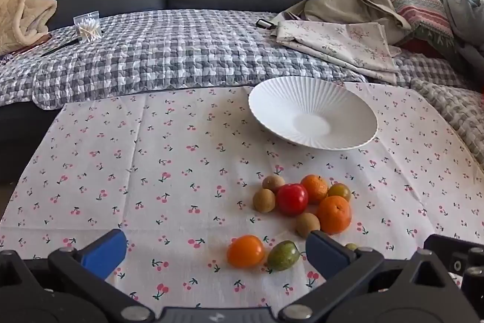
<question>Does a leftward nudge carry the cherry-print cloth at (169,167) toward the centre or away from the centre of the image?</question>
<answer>away from the centre</answer>
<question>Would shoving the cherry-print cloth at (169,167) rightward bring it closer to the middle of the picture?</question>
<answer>yes</answer>
